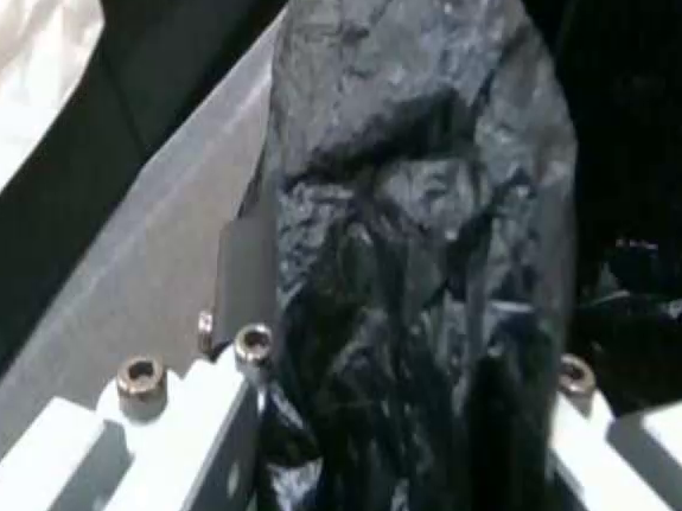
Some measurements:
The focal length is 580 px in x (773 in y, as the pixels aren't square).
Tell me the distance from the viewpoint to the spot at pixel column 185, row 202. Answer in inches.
about 19 inches
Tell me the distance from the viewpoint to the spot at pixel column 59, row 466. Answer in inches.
about 3 inches
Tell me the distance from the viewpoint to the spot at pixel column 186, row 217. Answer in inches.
about 19 inches
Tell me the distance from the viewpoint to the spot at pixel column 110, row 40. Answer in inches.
about 17 inches
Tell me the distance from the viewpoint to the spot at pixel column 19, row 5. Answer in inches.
about 11 inches
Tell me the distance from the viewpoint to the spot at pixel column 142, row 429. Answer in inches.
about 4 inches
